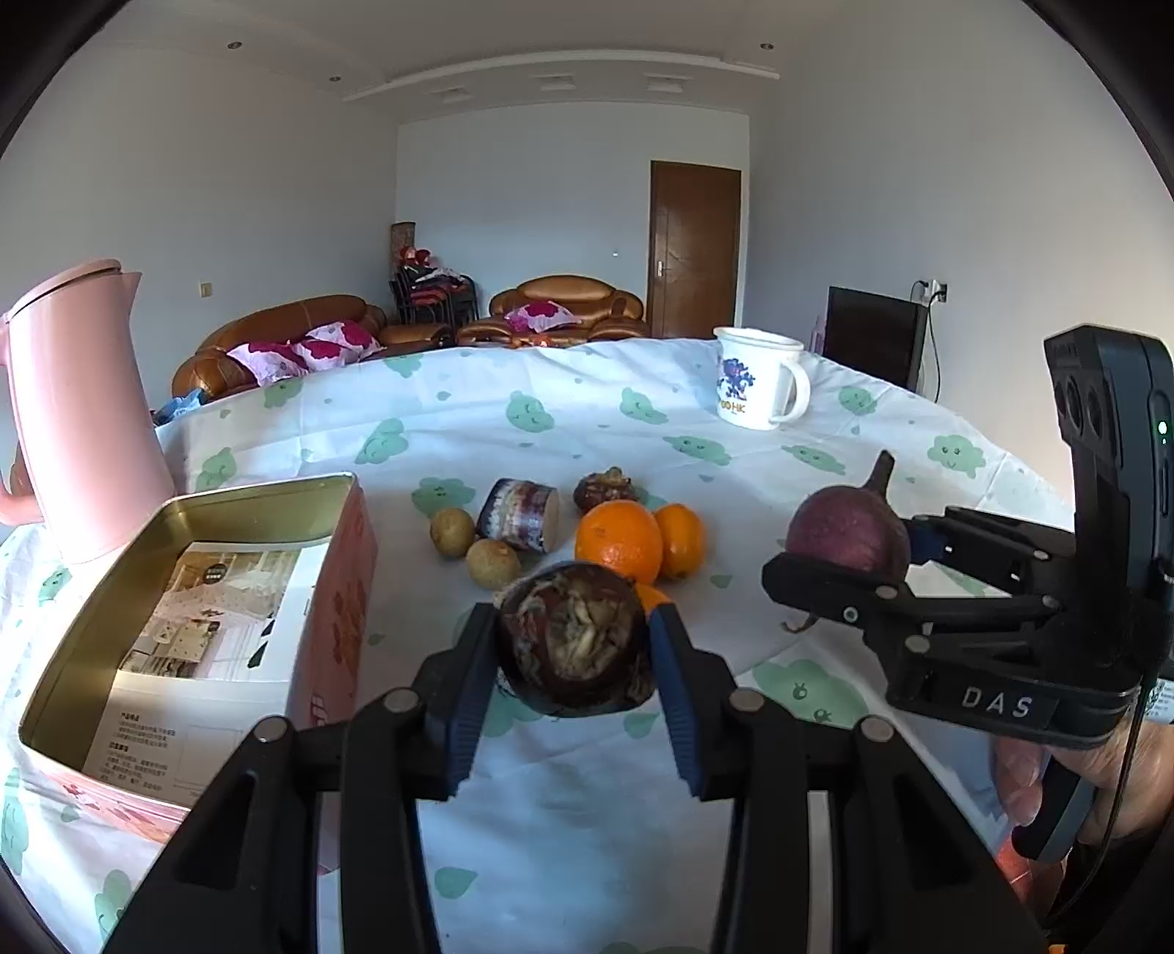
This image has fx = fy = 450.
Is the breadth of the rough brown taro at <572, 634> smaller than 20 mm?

No.

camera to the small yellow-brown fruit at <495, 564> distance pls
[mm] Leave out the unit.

213

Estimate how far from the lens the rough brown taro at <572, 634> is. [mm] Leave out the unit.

102

